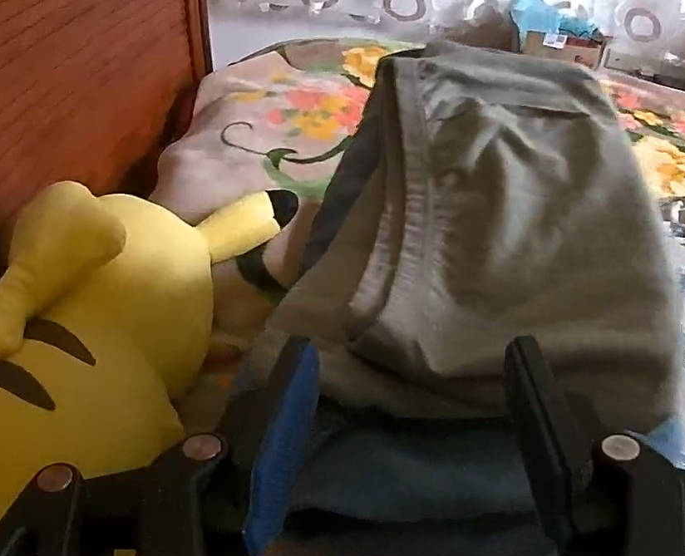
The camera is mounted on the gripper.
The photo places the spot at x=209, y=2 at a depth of 186 cm.
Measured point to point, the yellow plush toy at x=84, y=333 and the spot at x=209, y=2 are 191 cm apart.
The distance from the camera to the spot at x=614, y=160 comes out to 21 cm.
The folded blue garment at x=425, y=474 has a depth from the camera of 15 cm.
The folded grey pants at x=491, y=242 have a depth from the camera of 20 cm.
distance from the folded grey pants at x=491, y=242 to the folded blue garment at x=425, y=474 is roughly 9 cm
